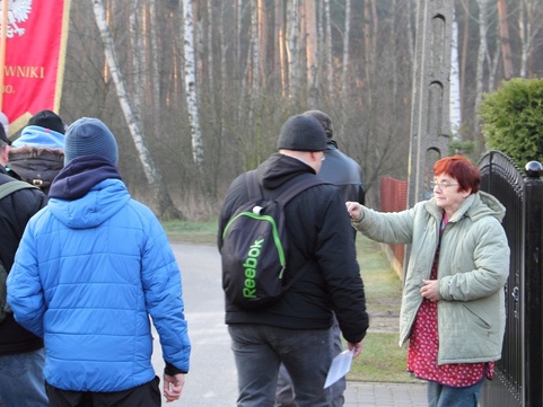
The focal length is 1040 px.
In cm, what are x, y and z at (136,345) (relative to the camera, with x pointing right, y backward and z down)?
(-58, -447, 61)

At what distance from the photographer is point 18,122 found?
34.6ft

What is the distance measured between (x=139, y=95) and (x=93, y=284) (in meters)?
36.2

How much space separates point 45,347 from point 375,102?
24.9 metres

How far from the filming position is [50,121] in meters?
7.22

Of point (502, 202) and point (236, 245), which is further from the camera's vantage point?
point (502, 202)

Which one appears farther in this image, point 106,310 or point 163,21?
point 163,21

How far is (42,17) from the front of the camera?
10.8 m

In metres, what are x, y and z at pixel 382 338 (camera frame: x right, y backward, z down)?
(1.18, -11.13, 1.44)

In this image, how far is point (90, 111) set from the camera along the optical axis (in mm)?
32555

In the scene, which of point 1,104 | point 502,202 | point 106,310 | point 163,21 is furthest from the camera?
point 163,21

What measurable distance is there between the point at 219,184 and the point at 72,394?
2792cm

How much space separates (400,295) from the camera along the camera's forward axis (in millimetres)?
14765

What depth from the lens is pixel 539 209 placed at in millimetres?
6112

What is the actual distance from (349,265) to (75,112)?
28.5 m

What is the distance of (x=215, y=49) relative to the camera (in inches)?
2216

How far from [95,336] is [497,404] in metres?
3.99

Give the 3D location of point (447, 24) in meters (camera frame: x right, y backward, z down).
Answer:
(1.77, -10.49, -1.80)

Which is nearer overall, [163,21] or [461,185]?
[461,185]

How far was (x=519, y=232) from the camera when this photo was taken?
6.75 meters

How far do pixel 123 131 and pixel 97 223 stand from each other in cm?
3022

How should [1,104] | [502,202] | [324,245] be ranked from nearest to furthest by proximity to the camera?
[324,245] < [502,202] < [1,104]

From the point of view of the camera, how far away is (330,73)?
36.5 metres
